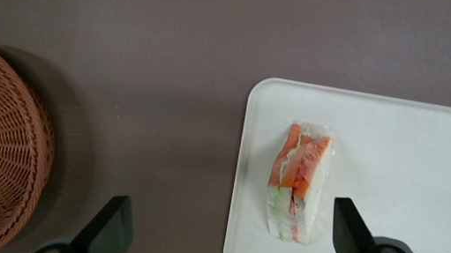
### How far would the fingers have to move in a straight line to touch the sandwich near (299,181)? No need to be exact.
193 mm

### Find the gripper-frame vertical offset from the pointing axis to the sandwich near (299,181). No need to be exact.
67 mm down

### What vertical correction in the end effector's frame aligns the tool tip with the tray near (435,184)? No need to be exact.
104 mm down

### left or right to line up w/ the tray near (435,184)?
right

